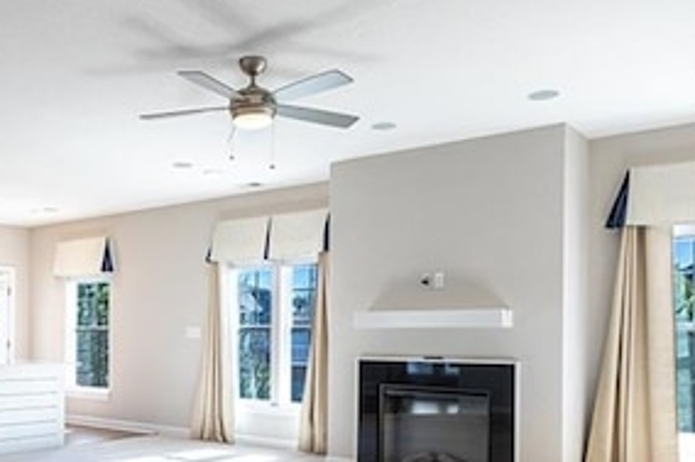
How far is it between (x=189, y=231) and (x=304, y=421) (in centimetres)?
281

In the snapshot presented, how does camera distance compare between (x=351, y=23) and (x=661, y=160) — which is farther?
(x=661, y=160)

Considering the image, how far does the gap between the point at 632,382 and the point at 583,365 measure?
0.37 meters

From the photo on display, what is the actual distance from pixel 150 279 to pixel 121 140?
3.34 m

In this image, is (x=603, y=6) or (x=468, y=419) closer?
(x=603, y=6)

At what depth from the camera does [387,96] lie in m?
5.41

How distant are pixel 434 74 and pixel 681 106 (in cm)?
199

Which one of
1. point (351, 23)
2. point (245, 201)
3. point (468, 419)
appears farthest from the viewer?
point (245, 201)

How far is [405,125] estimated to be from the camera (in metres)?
6.17

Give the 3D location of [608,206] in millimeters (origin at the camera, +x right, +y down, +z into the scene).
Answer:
(2023, -142, 6599)

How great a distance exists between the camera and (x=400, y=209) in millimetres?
6937

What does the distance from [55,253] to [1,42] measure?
6.55m

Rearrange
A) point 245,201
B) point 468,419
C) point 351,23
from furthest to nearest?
point 245,201, point 468,419, point 351,23

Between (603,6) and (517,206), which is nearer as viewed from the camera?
(603,6)

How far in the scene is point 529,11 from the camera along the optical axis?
4.23 metres

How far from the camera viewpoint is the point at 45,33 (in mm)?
4024

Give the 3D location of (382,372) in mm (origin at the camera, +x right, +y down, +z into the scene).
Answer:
(296, 1294, 6758)

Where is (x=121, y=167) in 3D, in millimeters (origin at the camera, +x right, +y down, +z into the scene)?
(-2212, -623, 7095)

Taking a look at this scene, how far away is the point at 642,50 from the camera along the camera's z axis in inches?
191

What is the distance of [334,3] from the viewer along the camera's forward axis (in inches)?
155

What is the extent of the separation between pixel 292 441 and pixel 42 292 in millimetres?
4730

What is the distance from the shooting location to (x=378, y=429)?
263 inches

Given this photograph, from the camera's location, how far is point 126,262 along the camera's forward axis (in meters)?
9.40
